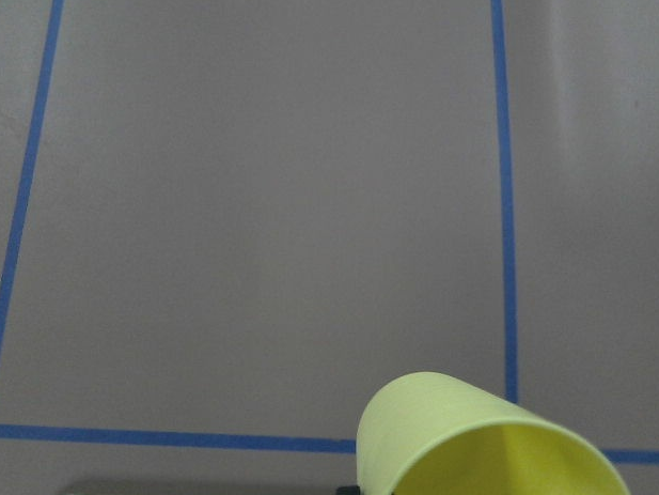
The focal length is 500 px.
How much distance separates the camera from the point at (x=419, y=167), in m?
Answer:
0.488 meters
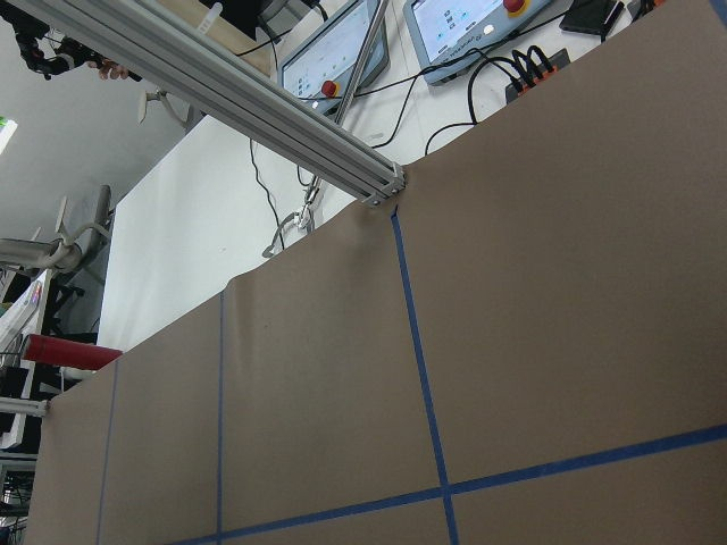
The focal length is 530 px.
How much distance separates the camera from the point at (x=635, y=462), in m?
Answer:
0.425 meters
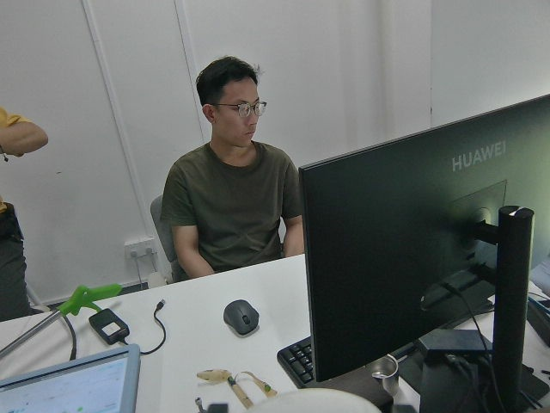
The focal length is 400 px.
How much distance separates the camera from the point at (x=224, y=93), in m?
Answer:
1.232 meters
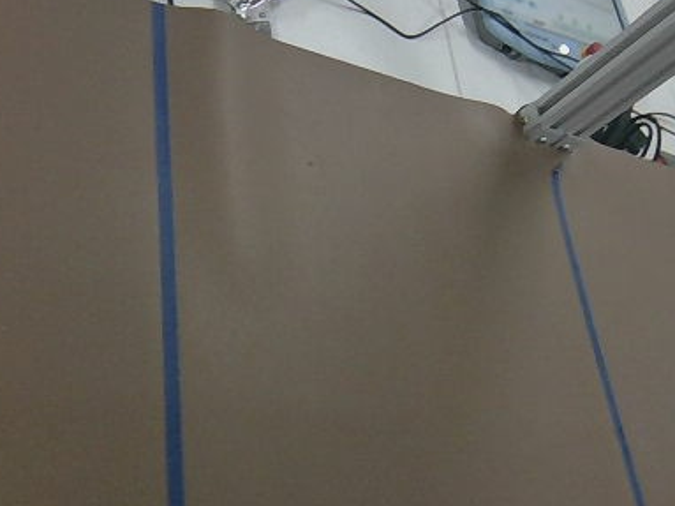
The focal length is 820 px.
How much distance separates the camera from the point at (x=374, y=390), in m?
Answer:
0.505 meters
